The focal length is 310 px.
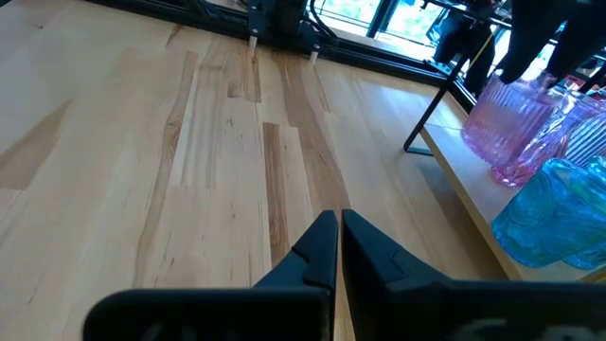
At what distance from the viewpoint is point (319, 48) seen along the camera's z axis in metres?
0.543

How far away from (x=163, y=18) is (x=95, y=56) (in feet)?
0.516

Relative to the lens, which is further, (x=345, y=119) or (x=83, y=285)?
(x=345, y=119)

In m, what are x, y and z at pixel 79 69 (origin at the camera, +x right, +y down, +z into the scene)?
(-0.255, -0.114, 0.338)

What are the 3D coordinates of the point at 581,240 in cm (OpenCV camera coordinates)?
(21.7, 5.4, 24.1)

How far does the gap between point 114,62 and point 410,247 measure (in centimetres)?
39.8

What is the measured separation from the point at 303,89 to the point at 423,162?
205 millimetres

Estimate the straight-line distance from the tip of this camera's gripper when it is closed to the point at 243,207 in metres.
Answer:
0.182

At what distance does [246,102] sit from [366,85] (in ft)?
0.803

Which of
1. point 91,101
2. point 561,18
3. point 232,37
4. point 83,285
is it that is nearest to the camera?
point 83,285

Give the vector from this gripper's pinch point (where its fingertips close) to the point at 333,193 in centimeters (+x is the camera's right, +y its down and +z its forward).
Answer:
(1.6, 0.5, 21.8)

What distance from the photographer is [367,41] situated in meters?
0.665

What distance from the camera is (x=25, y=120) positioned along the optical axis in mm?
269

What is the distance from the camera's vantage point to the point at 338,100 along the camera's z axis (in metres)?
0.473

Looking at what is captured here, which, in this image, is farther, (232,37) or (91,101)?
(232,37)

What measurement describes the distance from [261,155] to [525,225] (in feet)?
0.847

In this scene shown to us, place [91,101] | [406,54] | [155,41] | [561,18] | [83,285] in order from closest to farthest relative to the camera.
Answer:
[83,285] < [561,18] < [91,101] < [155,41] < [406,54]

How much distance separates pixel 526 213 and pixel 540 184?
28 millimetres

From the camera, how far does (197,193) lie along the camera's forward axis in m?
0.272

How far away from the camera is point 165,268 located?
0.218m

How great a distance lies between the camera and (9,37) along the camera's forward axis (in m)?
0.340

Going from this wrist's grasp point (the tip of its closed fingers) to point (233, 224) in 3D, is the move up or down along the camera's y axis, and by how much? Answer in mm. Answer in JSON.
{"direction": "down", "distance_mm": 27}

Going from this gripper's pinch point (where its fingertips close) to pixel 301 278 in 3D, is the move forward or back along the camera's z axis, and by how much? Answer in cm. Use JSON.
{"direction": "back", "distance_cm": 4.9}

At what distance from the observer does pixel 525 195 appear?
0.269 meters

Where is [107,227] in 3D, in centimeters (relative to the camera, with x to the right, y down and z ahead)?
(-14.9, 4.1, 22.5)

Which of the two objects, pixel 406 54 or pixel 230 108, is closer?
pixel 230 108

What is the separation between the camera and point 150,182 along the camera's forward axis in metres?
0.265
